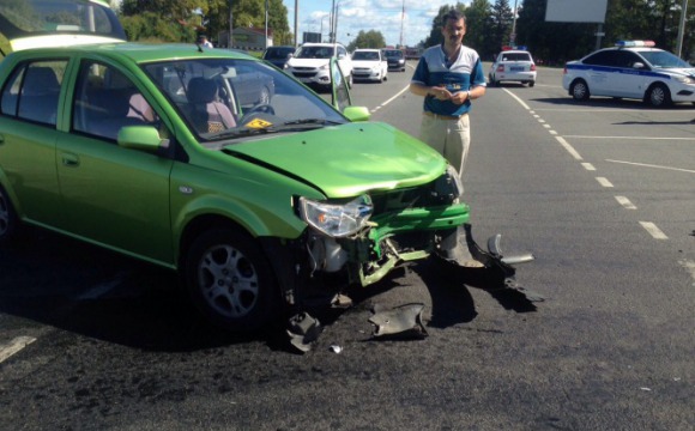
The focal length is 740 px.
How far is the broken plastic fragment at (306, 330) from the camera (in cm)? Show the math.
Edges: (310, 314), (293, 348)
Physical span: about 21.6 cm
Apparent span = sqrt((310 - 293)^2 + (348 - 314)^2) = 38 px
Distance = focal length * physical span / apparent span = 740 * 21.6 / 38 = 420.6 cm
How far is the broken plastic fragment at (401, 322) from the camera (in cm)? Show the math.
Edges: (368, 320), (424, 318)
Physical span: about 34.0 cm
Apparent span = sqrt((424 - 368)^2 + (320 - 318)^2) = 56 px
Distance = focal length * physical span / apparent span = 740 * 34.0 / 56 = 449.3 cm
